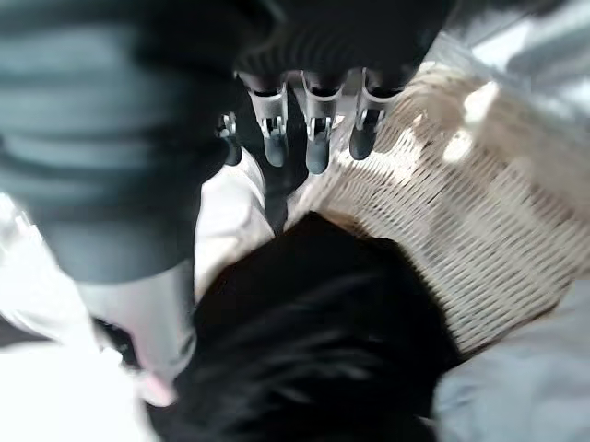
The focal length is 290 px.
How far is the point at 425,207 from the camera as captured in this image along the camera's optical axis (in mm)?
300

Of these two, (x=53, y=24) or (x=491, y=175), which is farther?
(x=491, y=175)

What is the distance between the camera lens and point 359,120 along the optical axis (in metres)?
0.148

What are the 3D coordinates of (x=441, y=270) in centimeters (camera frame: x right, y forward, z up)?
(16.0, 29.1, -3.5)

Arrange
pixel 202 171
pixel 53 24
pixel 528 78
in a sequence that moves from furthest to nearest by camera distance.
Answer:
pixel 528 78 → pixel 202 171 → pixel 53 24

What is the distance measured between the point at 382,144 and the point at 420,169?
2.01 inches

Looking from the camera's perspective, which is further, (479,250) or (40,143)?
(479,250)

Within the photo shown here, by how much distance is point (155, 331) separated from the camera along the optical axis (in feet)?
0.245

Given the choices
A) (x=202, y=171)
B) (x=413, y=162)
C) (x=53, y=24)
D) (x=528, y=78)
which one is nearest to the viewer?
(x=53, y=24)

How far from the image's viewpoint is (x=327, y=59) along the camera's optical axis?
0.071 metres

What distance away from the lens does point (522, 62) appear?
213 mm

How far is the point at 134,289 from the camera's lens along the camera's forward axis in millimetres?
67

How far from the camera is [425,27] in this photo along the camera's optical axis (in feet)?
0.219

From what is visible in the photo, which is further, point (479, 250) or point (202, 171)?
point (479, 250)

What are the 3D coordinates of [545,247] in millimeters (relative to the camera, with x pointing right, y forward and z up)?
(225, 248, -10)

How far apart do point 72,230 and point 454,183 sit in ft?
1.036

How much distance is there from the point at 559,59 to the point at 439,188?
12.7 cm

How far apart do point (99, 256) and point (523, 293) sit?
12.64 inches

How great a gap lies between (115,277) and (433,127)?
1.045 ft

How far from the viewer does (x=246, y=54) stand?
61 mm

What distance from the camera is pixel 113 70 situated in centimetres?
4.3

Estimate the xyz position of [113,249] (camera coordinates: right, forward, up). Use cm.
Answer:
(-3.5, 6.0, -0.3)

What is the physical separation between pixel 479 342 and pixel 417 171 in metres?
0.174
